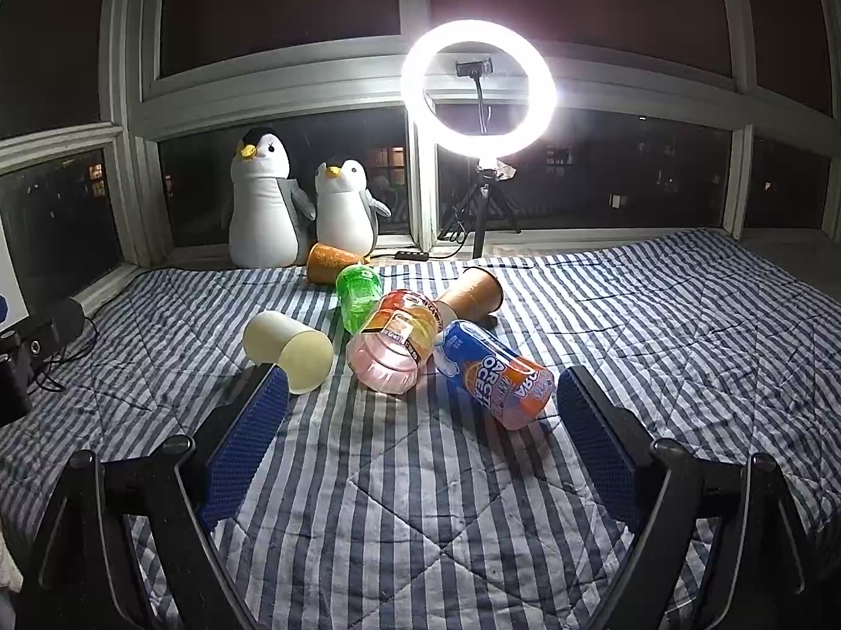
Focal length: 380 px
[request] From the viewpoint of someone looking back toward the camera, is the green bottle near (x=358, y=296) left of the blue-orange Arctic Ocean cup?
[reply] no
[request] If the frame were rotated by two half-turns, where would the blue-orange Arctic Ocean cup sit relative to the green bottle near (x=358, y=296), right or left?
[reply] right
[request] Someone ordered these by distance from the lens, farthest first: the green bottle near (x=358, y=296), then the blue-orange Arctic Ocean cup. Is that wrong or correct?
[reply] correct
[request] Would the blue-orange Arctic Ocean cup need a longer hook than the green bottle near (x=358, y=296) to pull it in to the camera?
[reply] no
